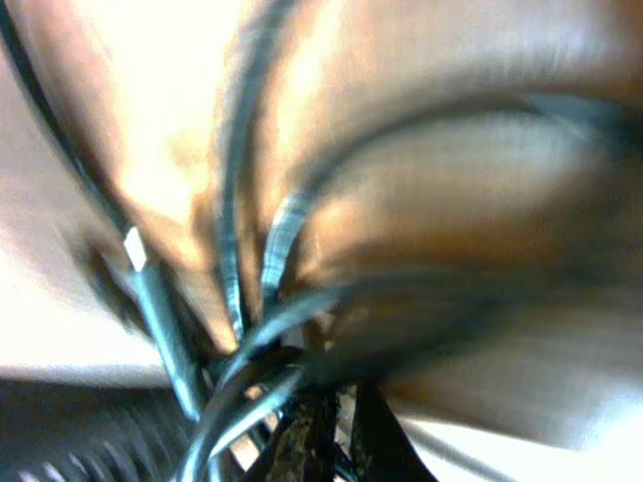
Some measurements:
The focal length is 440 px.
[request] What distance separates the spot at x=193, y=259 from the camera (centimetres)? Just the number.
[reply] 10.9
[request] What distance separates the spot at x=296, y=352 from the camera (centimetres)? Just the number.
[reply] 10.3
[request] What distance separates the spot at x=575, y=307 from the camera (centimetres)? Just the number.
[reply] 6.2
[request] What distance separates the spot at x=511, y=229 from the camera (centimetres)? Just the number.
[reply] 6.2
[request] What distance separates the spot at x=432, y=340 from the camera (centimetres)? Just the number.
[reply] 7.9
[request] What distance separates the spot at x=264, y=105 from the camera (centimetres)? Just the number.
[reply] 7.6
